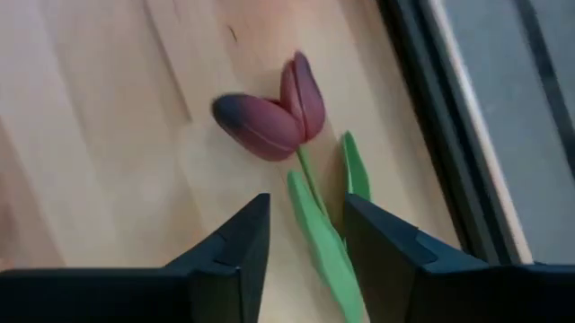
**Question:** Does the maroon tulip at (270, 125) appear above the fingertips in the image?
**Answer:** Yes.

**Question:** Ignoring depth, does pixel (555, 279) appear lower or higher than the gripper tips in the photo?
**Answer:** In the photo, pixel (555, 279) appears lower than the gripper tips.

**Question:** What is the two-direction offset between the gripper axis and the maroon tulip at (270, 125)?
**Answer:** The gripper should go 0.7 inches left and 0.9 inches up.

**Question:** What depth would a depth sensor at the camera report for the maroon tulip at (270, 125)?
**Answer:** I'd say 5.4 inches.

